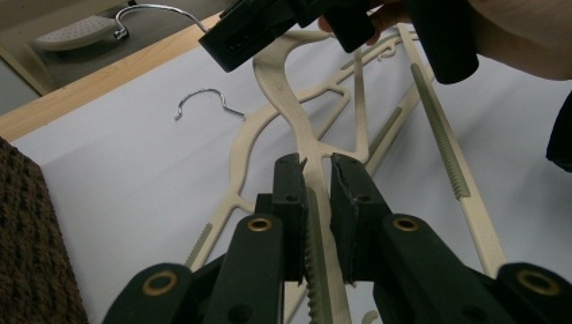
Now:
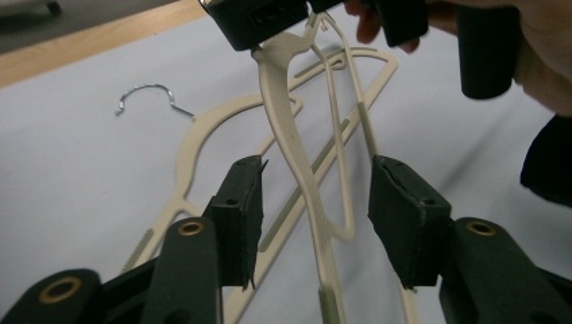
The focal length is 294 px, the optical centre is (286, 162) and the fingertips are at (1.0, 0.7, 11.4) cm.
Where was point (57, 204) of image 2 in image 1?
[130, 203]
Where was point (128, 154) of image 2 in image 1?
[187, 155]
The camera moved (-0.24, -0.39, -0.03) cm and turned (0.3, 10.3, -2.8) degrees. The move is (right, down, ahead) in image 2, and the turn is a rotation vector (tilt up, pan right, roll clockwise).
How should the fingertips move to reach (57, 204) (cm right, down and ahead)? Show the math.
Same point in image 1: (130, 203)
Lens distortion: small
Without the rotation = (130, 203) rotated by (-0.3, -10.3, 2.8) degrees = (52, 200)
Shift in x = 52 - 57 = -5 px, too small to triangulate
Depth by eye ~ 21.3 cm
Right of the camera ~ -16.8 cm
Down from the camera ~ 3.1 cm
Offset = (right, down, depth) - fingertips = (-16.8, 3.1, 21.3) - (1.0, 0.7, 11.4) = (-17.8, 2.4, 9.9) cm
Between the fingers? no
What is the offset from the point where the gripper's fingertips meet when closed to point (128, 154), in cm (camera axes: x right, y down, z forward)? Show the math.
Same point in image 1: (187, 155)
Lens distortion: small
Without the rotation = (187, 155) rotated by (-0.3, -10.3, 2.8) degrees = (124, 149)
Shift in y = 149 - 154 = -5 px, too small to triangulate
Depth by eye ~ 24.3 cm
Right of the camera = (x - centre x) * depth / focal length = (128 - 286) * 24.3 / 294 = -13.1 cm
Down from the camera = (y - centre y) * depth / focal length = (154 - 162) * 24.3 / 294 = -0.7 cm
Offset = (right, down, depth) - fingertips = (-13.1, -0.7, 24.3) - (1.0, 0.7, 11.4) = (-14.1, -1.4, 12.9) cm
Between the fingers? no
